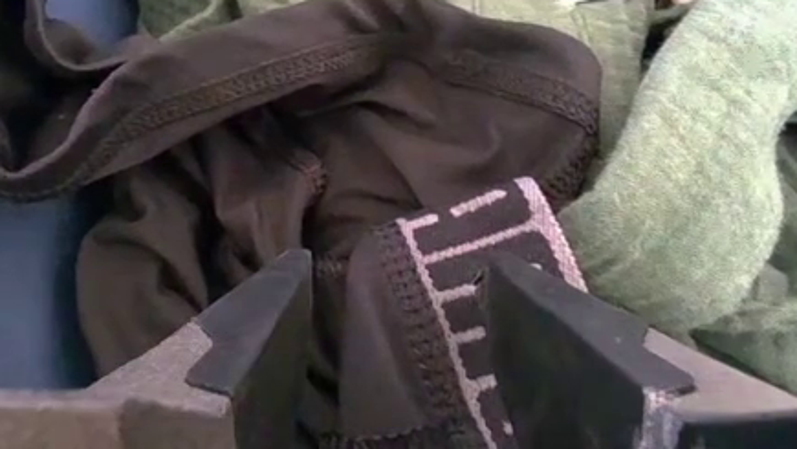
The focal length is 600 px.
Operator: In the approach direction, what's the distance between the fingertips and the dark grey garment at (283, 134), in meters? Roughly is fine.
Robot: approximately 0.05 m
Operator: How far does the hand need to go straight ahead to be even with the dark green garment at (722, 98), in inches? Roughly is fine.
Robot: approximately 1 in
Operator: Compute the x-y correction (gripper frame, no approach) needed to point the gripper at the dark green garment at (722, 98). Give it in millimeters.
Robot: right: 75 mm, up: 28 mm
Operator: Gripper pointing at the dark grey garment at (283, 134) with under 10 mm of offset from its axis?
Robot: nope
